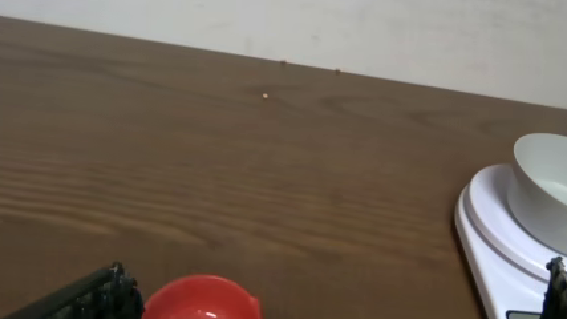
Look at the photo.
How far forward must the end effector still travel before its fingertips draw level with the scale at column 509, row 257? 174 millimetres
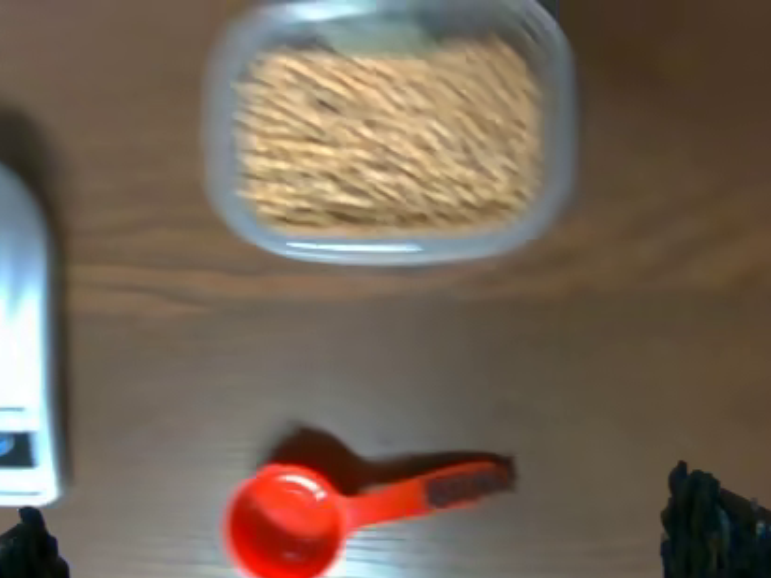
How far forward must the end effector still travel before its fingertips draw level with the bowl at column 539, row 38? 220 millimetres
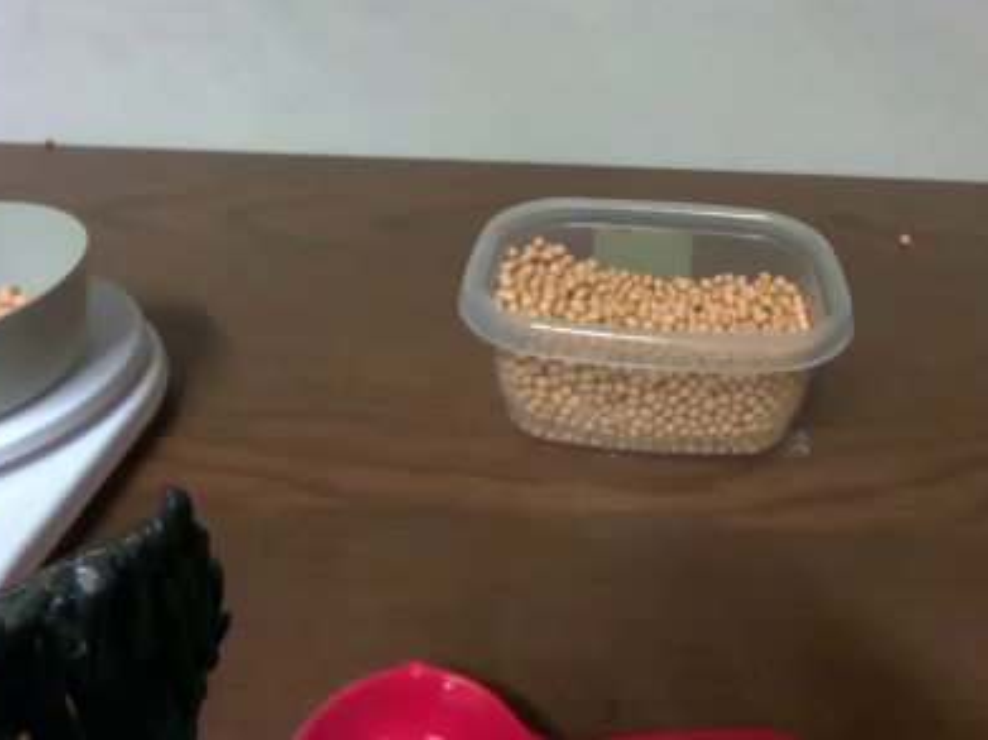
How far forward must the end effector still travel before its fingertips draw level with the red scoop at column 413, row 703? 84 millimetres
